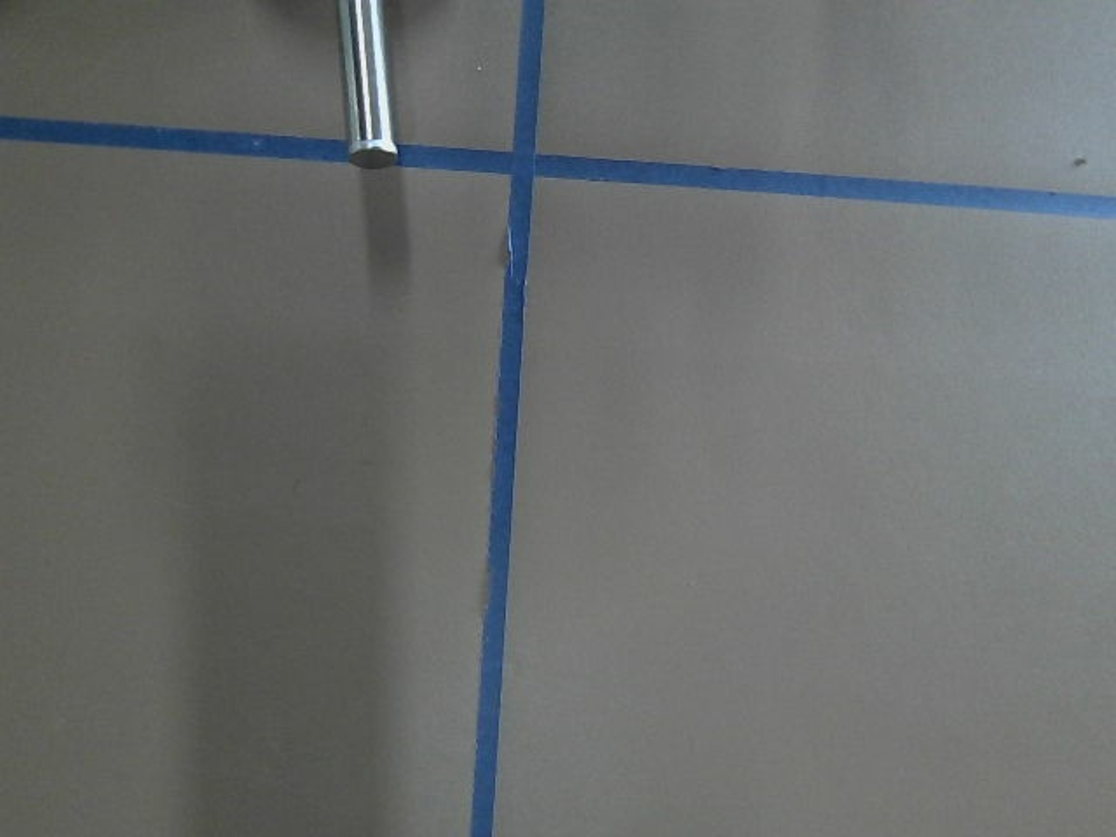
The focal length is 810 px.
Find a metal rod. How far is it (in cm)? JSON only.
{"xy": [374, 149], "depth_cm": 30.0}
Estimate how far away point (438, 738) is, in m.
0.366
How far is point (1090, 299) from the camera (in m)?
0.376
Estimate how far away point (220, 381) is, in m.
0.359
